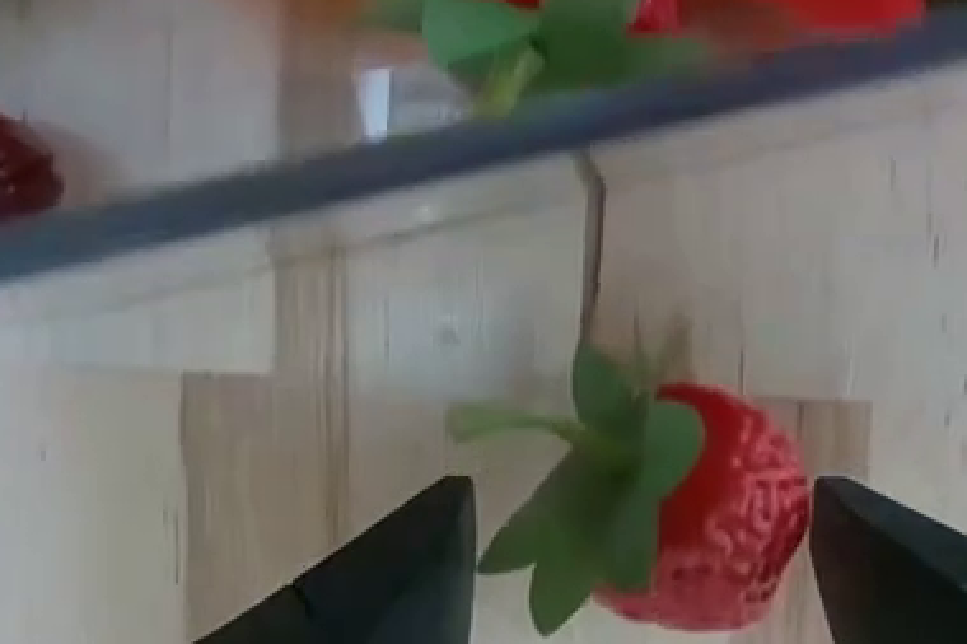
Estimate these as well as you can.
Q: how far the red strawberry at (683,515) from gripper fingers
No need to be exact.
A: 11 millimetres
